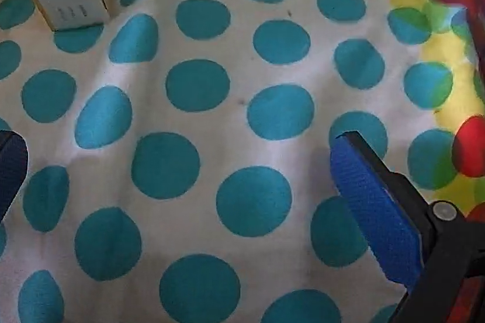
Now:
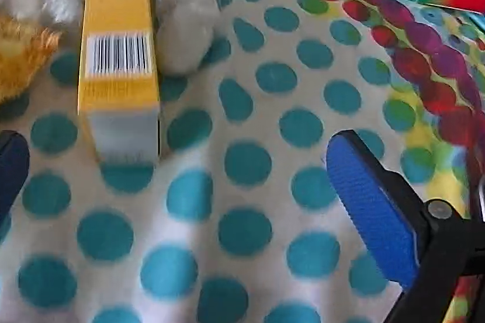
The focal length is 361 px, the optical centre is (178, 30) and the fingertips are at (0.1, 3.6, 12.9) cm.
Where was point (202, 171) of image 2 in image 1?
[144, 14]
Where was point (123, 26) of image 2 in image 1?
out of view
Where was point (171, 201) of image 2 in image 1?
[113, 49]
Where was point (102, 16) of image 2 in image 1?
out of view
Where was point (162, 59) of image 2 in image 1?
out of view
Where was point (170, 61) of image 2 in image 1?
out of view
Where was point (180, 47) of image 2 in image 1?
out of view
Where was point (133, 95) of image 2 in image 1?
out of view
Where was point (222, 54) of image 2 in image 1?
out of view
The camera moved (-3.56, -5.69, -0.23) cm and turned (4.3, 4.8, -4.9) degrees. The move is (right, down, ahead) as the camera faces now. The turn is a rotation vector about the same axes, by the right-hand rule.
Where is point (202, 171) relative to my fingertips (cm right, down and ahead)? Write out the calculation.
Match in image 1: (144, 14)
Lens distortion: small
Corrected for the turn = (144, 14) rotated by (-4.3, -4.8, 4.9) degrees = (114, 37)
Shift in y = 37 - 171 = -134 px
Pixels from centre = 37 - 30 = 7 px
Depth = (focal length * move down - pixels from centre * move ahead) / shift = (361 * (-5.69) - 7 * (-0.23)) / (-134) = (-2054.09 - (-1.61)) / (-134) = -2052.48 / (-134) = 15.3 cm
Right of the camera: about 1.1 cm
Down from the camera: about 6.3 cm
From the fingertips = (right, down, depth) - fingertips = (1.1, 6.3, 15.3) - (0.1, 3.6, 12.9) = (1.0, 2.7, 2.4) cm
Between the fingers? no
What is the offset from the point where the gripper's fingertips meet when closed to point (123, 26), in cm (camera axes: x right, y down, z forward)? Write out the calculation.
Match in image 1: out of view, so can't triangulate
Estimated depth: about 15.0 cm
Right of the camera = (x - centre x) * depth / focal length = (123 - 178) * 15.0 / 361 = -2.3 cm
Down from the camera = (y - centre y) * depth / focal length = (26 - 30) * 15.0 / 361 = -0.2 cm
From the fingertips = (right, down, depth) - fingertips = (-2.3, -0.2, 15.0) - (0.1, 3.6, 12.9) = (-2.4, -3.8, 2.1) cm
Between the fingers? no
